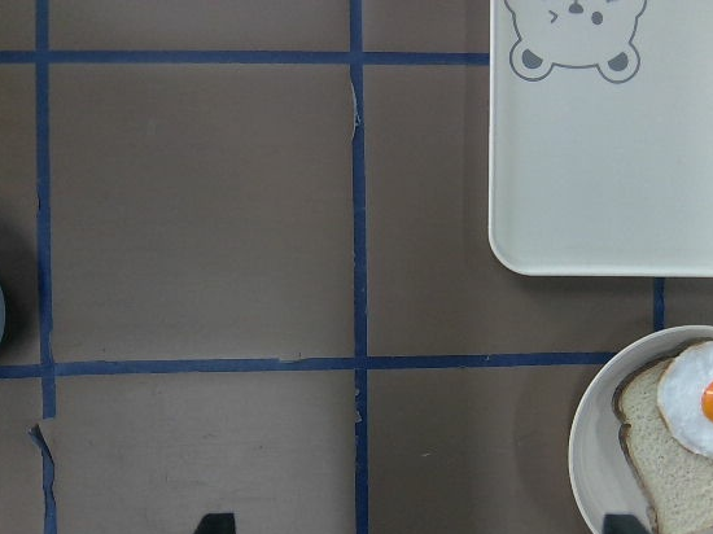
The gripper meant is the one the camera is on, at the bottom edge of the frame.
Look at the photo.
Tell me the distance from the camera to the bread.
Around 468 mm
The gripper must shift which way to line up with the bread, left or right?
Right
